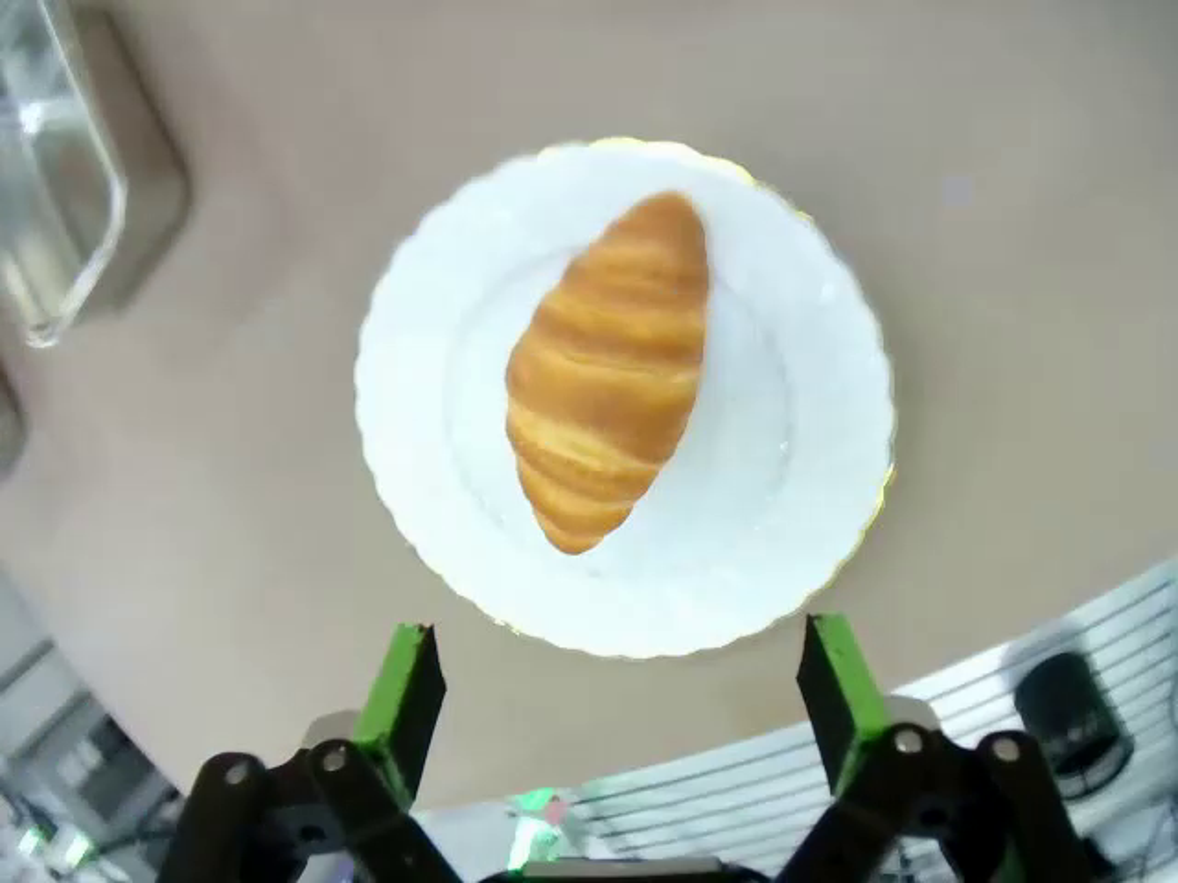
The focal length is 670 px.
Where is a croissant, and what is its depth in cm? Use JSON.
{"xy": [602, 366], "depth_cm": 21.4}
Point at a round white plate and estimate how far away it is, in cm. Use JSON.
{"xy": [766, 497], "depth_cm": 26.4}
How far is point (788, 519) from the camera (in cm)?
26.2
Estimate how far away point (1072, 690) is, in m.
0.39
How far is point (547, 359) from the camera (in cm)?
22.0
